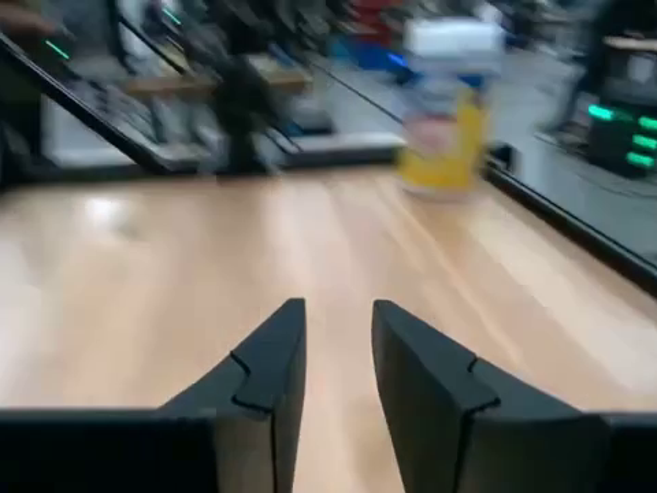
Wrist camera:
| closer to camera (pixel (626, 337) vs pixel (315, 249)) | pixel (626, 337) |
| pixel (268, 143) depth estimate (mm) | 694 |
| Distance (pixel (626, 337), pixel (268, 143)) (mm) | 526 |
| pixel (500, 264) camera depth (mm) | 447 |
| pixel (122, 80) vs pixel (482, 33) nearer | pixel (482, 33) |
